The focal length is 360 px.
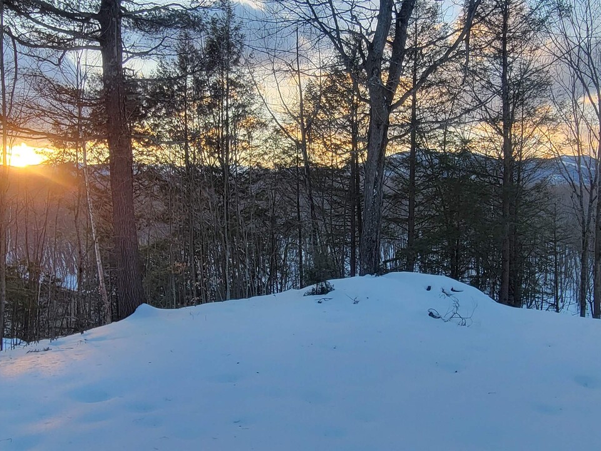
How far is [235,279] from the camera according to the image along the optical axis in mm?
12217

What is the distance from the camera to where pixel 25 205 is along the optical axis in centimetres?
941

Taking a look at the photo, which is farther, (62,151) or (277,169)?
(277,169)

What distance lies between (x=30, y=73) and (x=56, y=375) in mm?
5838

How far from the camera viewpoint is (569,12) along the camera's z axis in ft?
26.2

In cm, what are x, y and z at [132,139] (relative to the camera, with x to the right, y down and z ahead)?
(-308, -158, 676)

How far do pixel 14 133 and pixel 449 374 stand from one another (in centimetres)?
527

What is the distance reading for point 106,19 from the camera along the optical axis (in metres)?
6.25

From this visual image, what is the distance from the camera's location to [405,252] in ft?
39.2

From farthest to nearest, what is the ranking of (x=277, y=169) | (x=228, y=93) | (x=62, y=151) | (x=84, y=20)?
1. (x=277, y=169)
2. (x=228, y=93)
3. (x=62, y=151)
4. (x=84, y=20)

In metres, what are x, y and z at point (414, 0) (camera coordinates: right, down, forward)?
(2.09, -4.09, 6.49)

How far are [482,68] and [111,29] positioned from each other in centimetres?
979

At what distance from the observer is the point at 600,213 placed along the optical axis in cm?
857

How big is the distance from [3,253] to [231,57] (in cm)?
880

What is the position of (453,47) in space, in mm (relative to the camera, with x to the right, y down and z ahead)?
(2552, -2962, 5896)

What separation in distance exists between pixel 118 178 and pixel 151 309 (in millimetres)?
2832

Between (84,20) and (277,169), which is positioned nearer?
(84,20)

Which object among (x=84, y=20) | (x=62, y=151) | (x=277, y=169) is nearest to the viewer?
(x=84, y=20)

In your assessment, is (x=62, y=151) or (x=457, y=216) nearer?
(x=62, y=151)

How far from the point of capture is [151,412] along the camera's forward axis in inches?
81.1

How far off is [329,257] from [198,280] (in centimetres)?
484

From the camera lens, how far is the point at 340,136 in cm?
1353

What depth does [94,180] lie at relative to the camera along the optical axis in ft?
33.4
